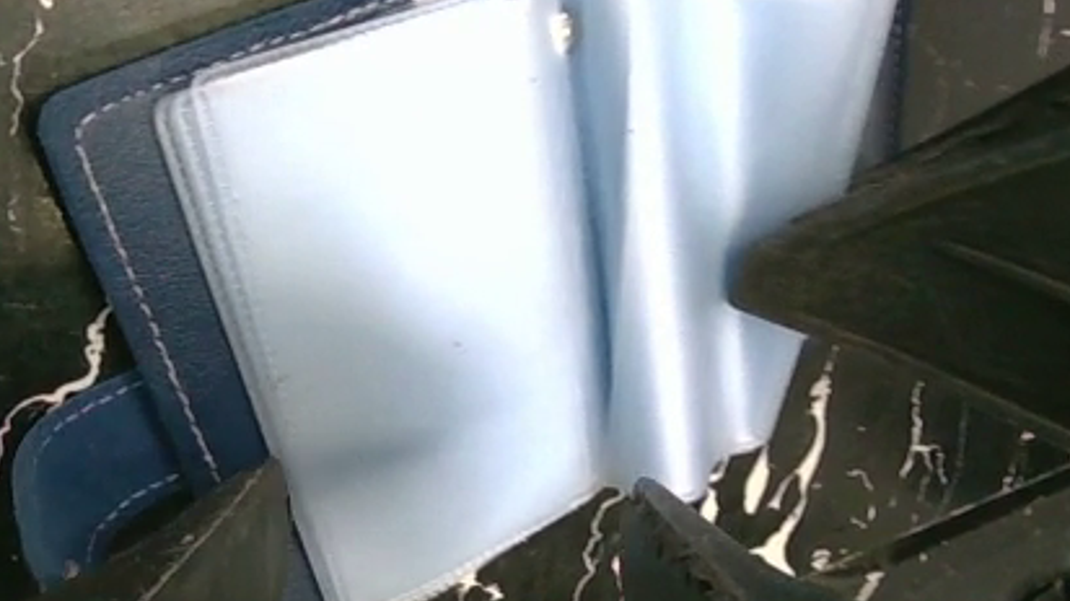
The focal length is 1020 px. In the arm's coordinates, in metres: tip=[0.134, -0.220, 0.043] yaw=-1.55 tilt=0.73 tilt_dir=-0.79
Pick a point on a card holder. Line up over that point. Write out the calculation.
Card holder: pixel (470, 208)
Going straight down, the gripper lands at: (381, 448)
Gap right in the picture ≈ 0.017 m
Gap up in the picture ≈ 0.038 m
Picture right, in the arm's axes = (cos(yaw), sin(yaw)) = (cos(-1.55), sin(-1.55)) = (0.021, -1.000)
Picture up, in the arm's axes = (-sin(yaw), cos(yaw)) = (1.000, 0.021)
Move = gap right · picture right + gap up · picture up = 0.017 · (0.021, -1.000) + 0.038 · (1.000, 0.021) = (0.038, -0.016) m
New position = tip + move = (0.134, -0.220) + (0.038, -0.016) = (0.172, -0.236) m
Distance to move = √(0.038² + (-0.016)²) = 0.041 m
Lined up already (within 0.02 m)? 0.041 ≥ 0.02, so no
